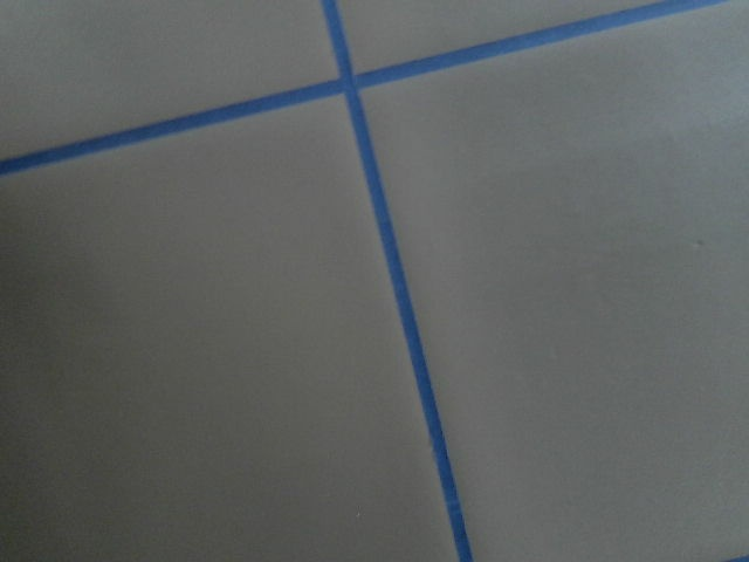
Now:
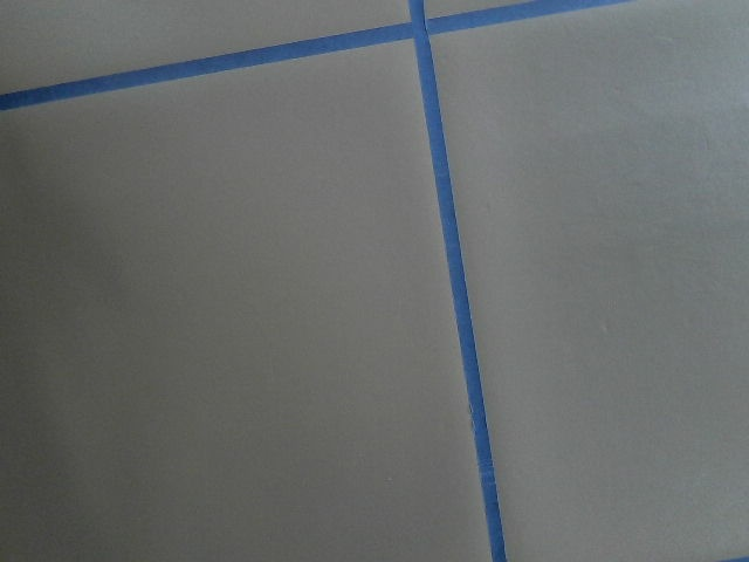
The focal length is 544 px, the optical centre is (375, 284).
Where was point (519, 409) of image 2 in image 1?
[477, 439]
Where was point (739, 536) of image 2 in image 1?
[701, 546]
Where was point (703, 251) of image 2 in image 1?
[641, 274]
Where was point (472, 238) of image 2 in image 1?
[418, 278]
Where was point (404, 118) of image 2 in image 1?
[343, 170]
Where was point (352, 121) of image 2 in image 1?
[294, 175]
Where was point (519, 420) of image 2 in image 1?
[478, 450]
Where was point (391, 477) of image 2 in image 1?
[359, 515]
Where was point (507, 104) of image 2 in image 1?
[440, 149]
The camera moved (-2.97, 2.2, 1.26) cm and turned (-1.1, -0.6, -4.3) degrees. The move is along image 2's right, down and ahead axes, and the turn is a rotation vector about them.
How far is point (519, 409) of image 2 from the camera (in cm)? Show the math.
Match in image 1: (477, 439)
Lens distortion: small
Without the rotation = (477, 439) rotated by (1.1, 0.6, 4.3) degrees = (471, 435)
Disparity in x = 471 - 519 = -48 px
Pixels from centre = 471 - 375 = 96 px
Depth = (focal length · move right - pixels from centre · move ahead) / disparity = (544 · (-2.97) - 96 · 1.26) / (-48) = (-1615.68 - 120.96) / (-48) = -1736.64 / (-48) = 36.2 cm
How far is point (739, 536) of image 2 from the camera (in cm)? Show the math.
Match in image 1: (701, 546)
Lens distortion: small
Without the rotation = (701, 546) rotated by (1.1, 0.6, 4.3) degrees = (685, 559)
Disparity in x = 685 - 739 = -54 px
Pixels from centre = 685 - 375 = 310 px
Depth = (focal length · move right - pixels from centre · move ahead) / disparity = (544 · (-2.97) - 310 · 1.26) / (-54) = (-1615.68 - 390.6) / (-54) = -2006.28 / (-54) = 37.2 cm
